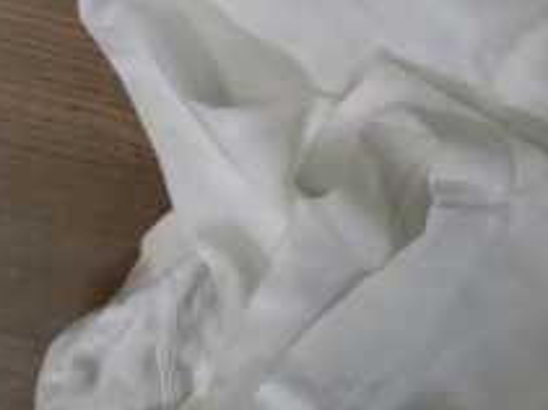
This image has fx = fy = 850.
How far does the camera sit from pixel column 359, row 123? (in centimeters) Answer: Its depth is about 22.6 centimeters.
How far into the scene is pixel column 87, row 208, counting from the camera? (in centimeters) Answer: Maybe 26.2 centimeters.
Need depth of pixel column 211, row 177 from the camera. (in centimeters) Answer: 23.7 centimeters or so.
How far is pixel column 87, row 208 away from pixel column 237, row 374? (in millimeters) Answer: Around 72 millimeters, point to point.
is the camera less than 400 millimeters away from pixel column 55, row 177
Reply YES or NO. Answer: YES
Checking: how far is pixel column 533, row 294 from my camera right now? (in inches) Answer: Roughly 9.2 inches.
